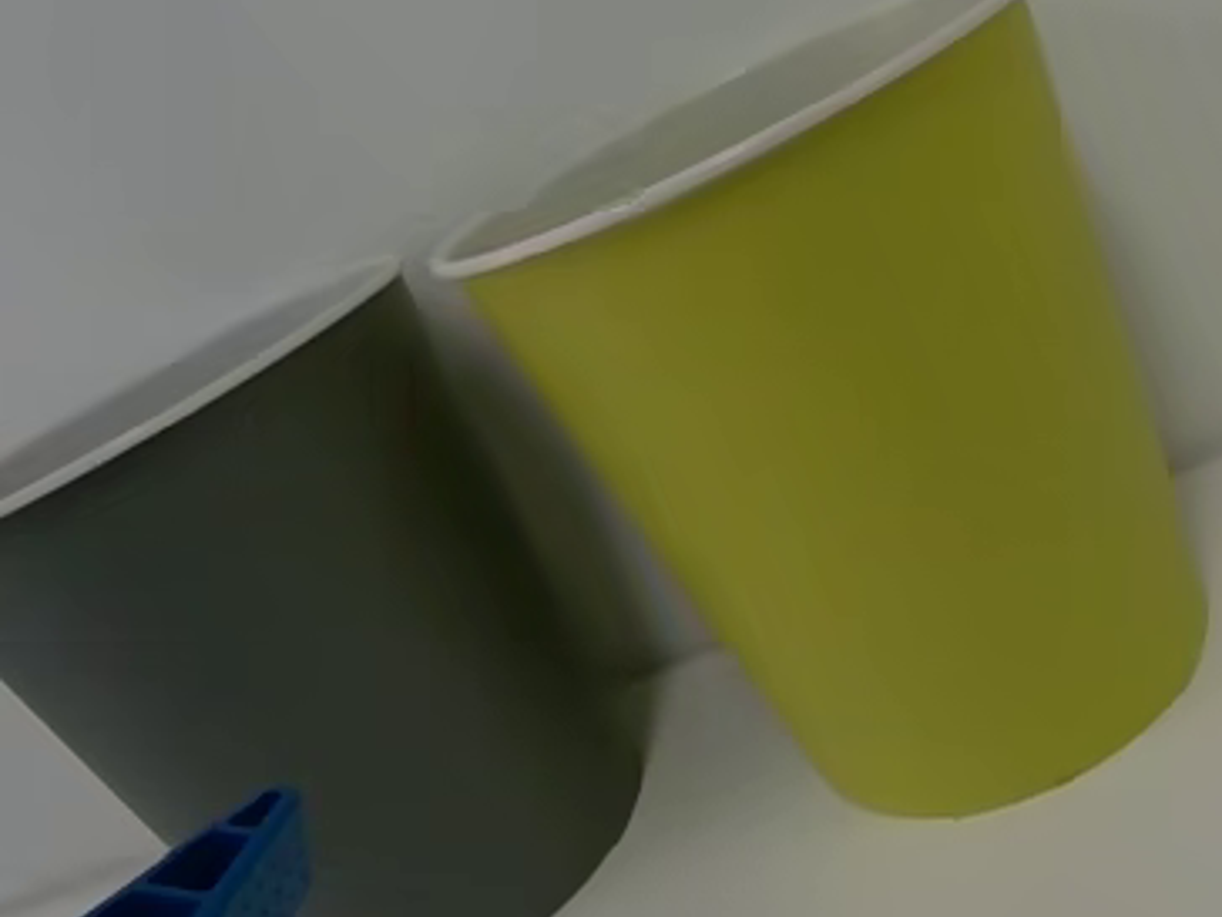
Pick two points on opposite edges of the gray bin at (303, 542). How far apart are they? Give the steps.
Physical size ≈ 16.2 cm
Edge pixels: (101, 775), (531, 562)
Size in the image = √((531 - 101)² + (775 - 562)²) = 480 px
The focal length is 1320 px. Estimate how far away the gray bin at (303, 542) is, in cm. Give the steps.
Depth = focal length · physical size / size in the image = 1320 · 16.2 / 480 = 44.5 cm
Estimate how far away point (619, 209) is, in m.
0.34
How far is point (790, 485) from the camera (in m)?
0.38
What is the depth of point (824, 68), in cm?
48.1
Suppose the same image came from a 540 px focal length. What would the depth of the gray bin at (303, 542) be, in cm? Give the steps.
Depth = focal length · physical size / size in the image = 540 · 16.2 / 480 = 18.2 cm
